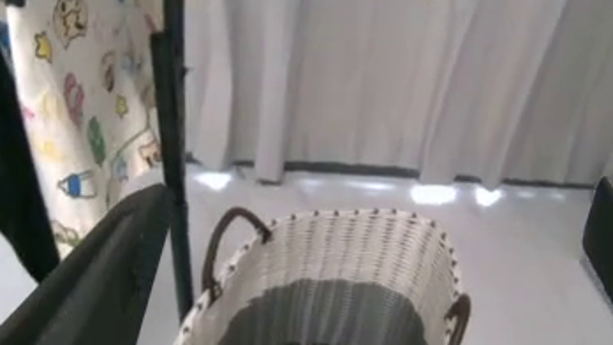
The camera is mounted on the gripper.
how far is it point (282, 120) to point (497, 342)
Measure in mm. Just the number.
773

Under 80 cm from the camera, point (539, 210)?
no

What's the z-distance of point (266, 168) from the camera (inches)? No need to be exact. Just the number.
63

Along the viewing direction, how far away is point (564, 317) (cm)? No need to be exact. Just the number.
136

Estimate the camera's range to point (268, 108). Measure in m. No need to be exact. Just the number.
1.51

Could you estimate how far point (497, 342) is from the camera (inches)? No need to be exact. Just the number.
50

